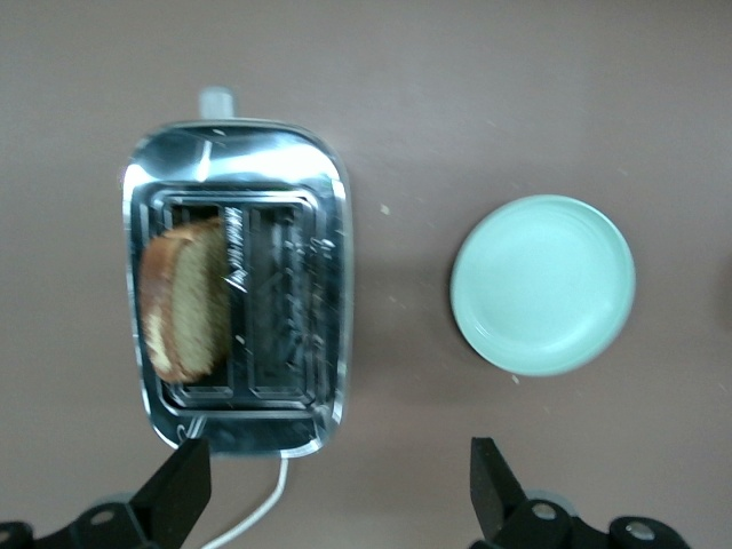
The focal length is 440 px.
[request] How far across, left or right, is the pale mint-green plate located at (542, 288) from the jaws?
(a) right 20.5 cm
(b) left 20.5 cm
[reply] a
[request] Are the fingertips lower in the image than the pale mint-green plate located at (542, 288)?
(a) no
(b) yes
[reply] b
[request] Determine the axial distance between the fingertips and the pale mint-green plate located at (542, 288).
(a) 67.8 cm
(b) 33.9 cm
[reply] b
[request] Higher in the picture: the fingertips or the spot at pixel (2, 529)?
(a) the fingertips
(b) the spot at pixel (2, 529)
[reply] a
